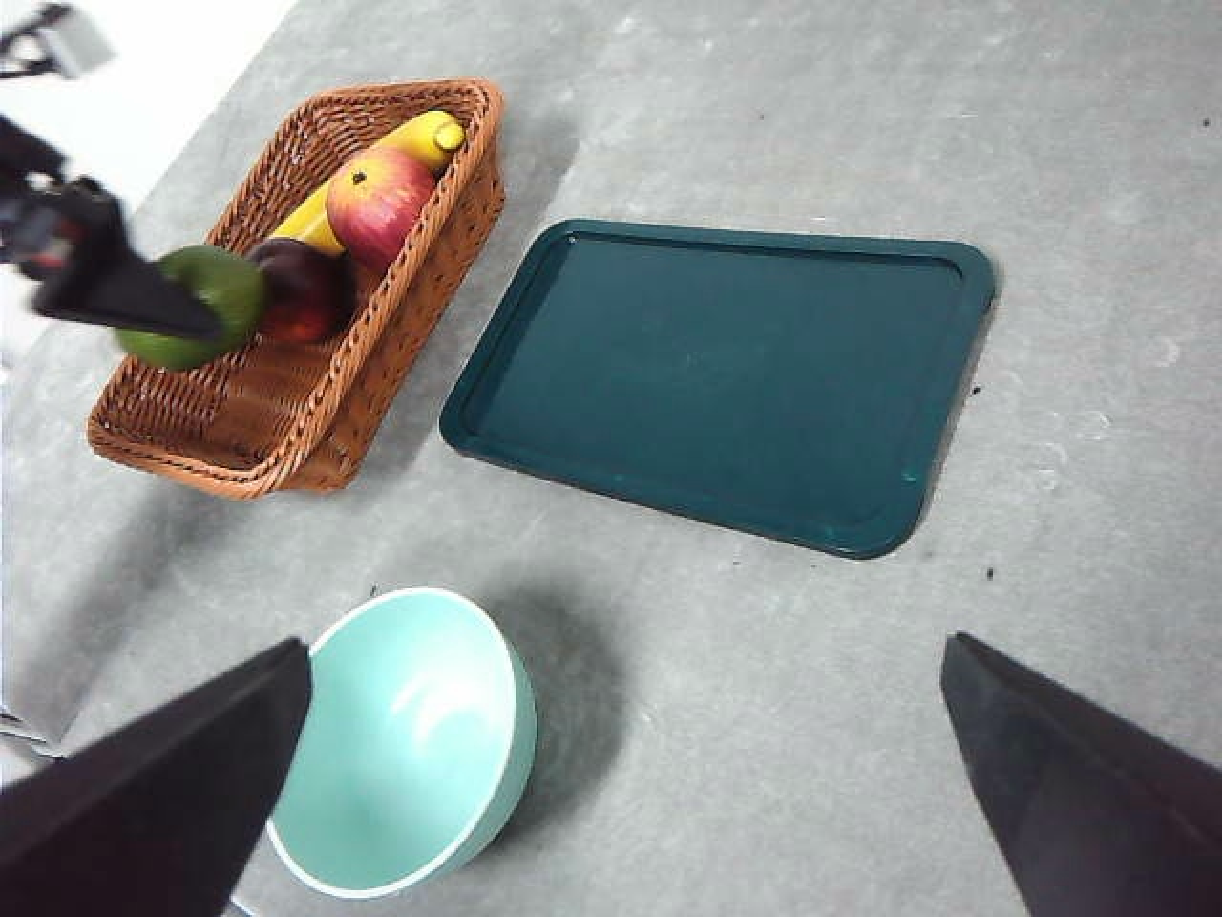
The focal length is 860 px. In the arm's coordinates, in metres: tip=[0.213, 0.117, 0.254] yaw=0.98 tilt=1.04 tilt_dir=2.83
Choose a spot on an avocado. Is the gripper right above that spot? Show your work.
Avocado: at (233, 293)
Where the gripper would land: (915, 895)
Offset right in the image ≈ -0.293 m
Offset up in the image ≈ 0.300 m
Image right, in the arm's axes = (cos(yaw), sin(yaw)) = (cos(0.98), sin(0.98)) = (0.557, 0.830)
Image up, in the arm's axes = (-sin(yaw), cos(yaw)) = (-0.830, 0.557)
Move = offset right × image right + offset up × image up = -0.293 × (0.557, 0.830) + 0.300 × (-0.830, 0.557) = (-0.412, -0.076) m
Goal = tip + move = (0.213, 0.117) + (-0.412, -0.076) = (-0.199, 0.041) m
Distance to move = √((-0.412)² + (-0.076)²) = 0.419 m
Lined up (within 0.02 m)? 0.419 ≥ 0.02, so no
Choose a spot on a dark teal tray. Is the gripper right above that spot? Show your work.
Dark teal tray: at (726, 383)
Where the gripper would land: (915, 895)
Offset right in the image ≈ -0.047 m
Offset up in the image ≈ 0.228 m
Image right, in the arm's axes = (cos(yaw), sin(yaw)) = (cos(0.98), sin(0.98)) = (0.557, 0.830)
Image up, in the arm's axes = (-sin(yaw), cos(yaw)) = (-0.830, 0.557)
Move = offset right × image right + offset up × image up = -0.047 × (0.557, 0.830) + 0.228 × (-0.830, 0.557) = (-0.215, 0.088) m
Goal = tip + move = (0.213, 0.117) + (-0.215, 0.088) = (-0.002, 0.205) m
Distance to move = √((-0.215)² + 0.088²) = 0.232 m
Lined up (within 0.02 m)? 0.232 ≥ 0.02, so no
